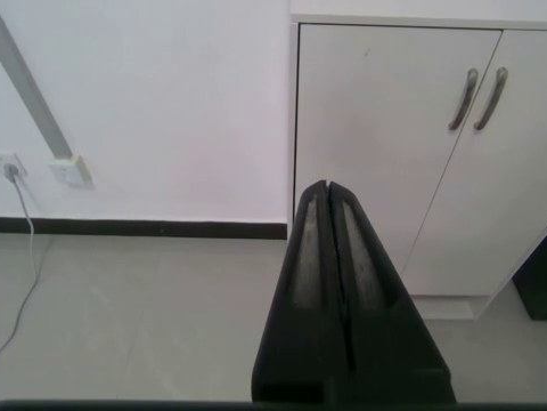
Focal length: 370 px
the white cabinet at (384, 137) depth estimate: 59.1 cm
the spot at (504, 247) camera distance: 80.2 cm
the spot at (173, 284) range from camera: 117.2 cm
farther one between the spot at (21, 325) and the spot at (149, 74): The spot at (21, 325)
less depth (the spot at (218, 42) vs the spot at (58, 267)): The spot at (218, 42)
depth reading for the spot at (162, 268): 120.9 cm
